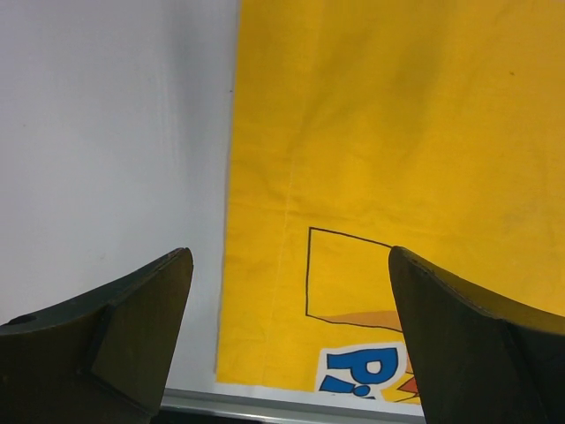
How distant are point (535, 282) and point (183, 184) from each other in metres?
0.276

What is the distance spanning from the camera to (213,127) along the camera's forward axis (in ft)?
0.714

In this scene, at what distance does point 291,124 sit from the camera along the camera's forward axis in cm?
21.4

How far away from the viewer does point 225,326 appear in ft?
0.990

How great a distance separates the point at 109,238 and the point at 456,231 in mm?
259

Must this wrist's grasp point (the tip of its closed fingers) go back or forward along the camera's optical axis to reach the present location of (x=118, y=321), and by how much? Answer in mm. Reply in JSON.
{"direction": "back", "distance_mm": 62}

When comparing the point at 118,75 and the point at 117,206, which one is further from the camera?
the point at 117,206

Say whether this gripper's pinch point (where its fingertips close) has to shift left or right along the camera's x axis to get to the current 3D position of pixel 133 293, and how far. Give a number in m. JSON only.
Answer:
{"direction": "left", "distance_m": 0.044}

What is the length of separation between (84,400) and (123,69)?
0.188m

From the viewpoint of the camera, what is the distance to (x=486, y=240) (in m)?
0.249

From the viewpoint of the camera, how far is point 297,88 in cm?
20.4

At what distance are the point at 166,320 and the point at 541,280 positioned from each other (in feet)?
0.921

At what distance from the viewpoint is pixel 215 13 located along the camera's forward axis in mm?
187

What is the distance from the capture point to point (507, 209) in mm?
237

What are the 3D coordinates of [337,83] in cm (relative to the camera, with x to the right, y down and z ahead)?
(3.0, -7.6, 20.1)

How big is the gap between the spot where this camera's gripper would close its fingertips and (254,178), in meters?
0.096

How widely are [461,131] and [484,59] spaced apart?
0.134 ft

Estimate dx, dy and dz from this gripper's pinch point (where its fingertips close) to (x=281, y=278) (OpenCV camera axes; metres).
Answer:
(-0.006, 0.033, 0.124)

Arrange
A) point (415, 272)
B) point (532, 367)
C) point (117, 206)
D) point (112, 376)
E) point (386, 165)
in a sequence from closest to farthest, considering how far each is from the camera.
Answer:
point (532, 367), point (112, 376), point (415, 272), point (386, 165), point (117, 206)

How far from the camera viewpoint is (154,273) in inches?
4.39

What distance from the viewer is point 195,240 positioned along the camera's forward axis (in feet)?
0.855

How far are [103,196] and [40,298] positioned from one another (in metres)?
0.131

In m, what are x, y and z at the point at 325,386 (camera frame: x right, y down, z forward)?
(0.038, 0.171, 0.338)

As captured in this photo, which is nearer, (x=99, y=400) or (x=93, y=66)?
(x=99, y=400)

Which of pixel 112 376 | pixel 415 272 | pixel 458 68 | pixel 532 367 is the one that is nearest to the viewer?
pixel 532 367

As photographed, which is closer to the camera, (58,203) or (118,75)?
(118,75)

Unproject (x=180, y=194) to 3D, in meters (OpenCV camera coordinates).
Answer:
(-0.075, -0.013, 0.242)
